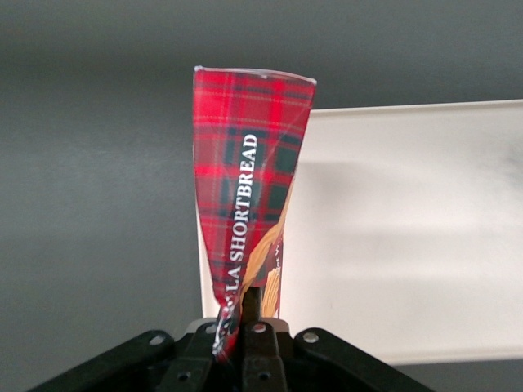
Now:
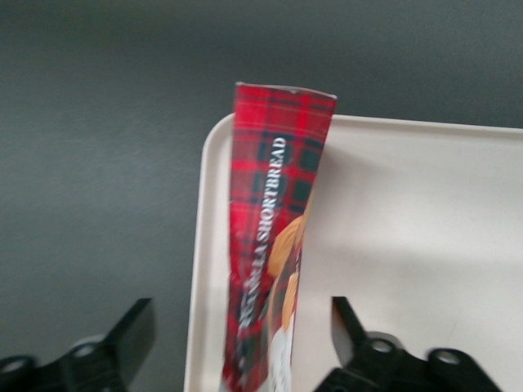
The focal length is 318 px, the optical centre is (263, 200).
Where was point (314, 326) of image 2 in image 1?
[283, 257]
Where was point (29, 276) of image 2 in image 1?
[81, 251]
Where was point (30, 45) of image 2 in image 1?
[57, 88]
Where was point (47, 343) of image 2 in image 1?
[102, 295]
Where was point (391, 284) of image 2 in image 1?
[331, 221]
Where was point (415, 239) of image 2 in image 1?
[344, 189]
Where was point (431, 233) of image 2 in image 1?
[354, 183]
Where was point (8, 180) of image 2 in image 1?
[56, 186]
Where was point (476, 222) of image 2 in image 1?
[384, 171]
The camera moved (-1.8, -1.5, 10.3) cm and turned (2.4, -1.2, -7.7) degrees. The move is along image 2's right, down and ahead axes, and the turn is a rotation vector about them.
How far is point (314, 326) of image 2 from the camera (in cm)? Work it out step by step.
Same point in image 1: (283, 257)
Lens distortion: small
Corrected for the turn = (283, 257) rotated by (-2.4, 1.2, 7.7) degrees = (281, 274)
Disparity in y = 274 - 326 = -52 px
Pixels from centre = 274 - 200 = 74 px
Depth = (focal length * move down - pixels from centre * move ahead) / disparity = (318 * (-1.5) - 74 * 10.3) / (-52) = (-477 - 762.2) / (-52) = -1239.2 / (-52) = 23.8 cm
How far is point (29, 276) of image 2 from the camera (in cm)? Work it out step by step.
Same point in image 1: (81, 251)
Lens distortion: small
Corrected for the turn = (81, 251) rotated by (-2.4, 1.2, 7.7) degrees = (83, 240)
Disparity in x = 83 - 29 = 54 px
Pixels from centre = 83 - 263 = -180 px
Depth = (focal length * move right - pixels from centre * move ahead) / disparity = (318 * (-1.8) - (-180) * 10.3) / 54 = (-572.4 - (-1854)) / 54 = 1281.6 / 54 = 23.7 cm
